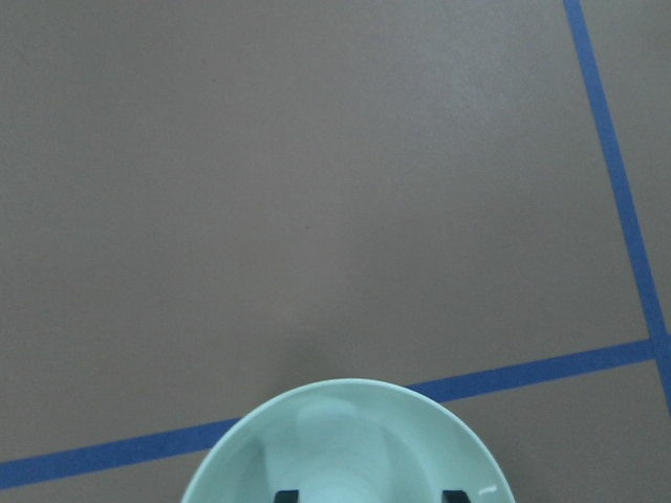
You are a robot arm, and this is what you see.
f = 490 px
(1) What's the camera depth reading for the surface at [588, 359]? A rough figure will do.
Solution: 227 mm
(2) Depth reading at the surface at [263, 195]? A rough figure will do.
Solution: 219 mm
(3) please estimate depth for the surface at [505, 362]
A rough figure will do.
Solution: 220 mm
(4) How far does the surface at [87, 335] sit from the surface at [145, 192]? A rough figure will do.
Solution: 64 mm
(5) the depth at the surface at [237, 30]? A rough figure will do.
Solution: 232 mm
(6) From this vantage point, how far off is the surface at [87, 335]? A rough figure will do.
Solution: 198 mm
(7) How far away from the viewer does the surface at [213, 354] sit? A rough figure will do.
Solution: 203 mm
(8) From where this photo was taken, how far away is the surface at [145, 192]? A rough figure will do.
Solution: 212 mm
